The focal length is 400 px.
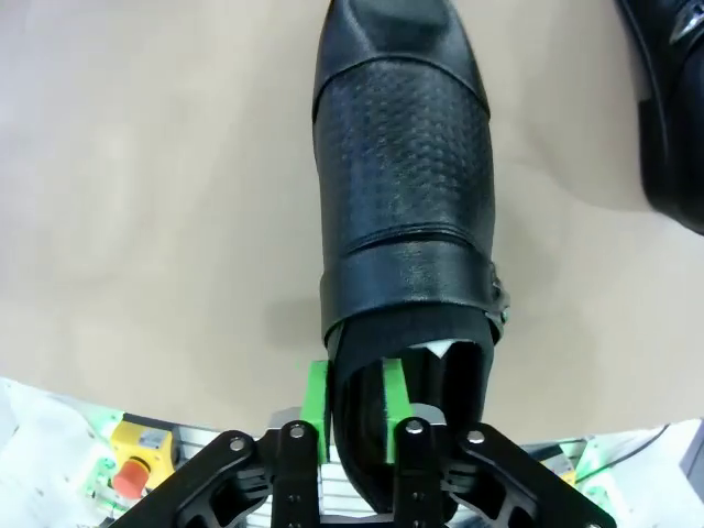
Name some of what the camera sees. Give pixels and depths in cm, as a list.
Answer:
- black leather shoe (402, 165): 14.4 cm
- red button (133, 468): 36.5 cm

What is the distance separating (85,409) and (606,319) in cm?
57.0

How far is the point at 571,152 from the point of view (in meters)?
0.200

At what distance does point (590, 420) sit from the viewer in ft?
0.846

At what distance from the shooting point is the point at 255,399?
252 mm

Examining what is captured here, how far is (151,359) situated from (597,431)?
0.344 metres

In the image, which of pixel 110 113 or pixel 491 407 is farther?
pixel 491 407

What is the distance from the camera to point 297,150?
0.670 feet

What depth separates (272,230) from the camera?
218 mm

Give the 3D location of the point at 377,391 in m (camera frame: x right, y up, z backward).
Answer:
(0.009, -0.043, -0.140)

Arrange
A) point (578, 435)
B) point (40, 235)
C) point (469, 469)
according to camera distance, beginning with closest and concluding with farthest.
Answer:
1. point (469, 469)
2. point (40, 235)
3. point (578, 435)

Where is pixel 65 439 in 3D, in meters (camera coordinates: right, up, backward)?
(-0.364, -0.211, -0.381)

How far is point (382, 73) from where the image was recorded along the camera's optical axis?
0.151 m

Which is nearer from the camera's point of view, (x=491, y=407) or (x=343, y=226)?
(x=343, y=226)

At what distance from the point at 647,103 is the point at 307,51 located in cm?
20.5

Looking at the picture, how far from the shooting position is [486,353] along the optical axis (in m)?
0.133

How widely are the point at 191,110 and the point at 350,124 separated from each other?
4.12 inches

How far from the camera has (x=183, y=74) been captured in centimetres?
19.1
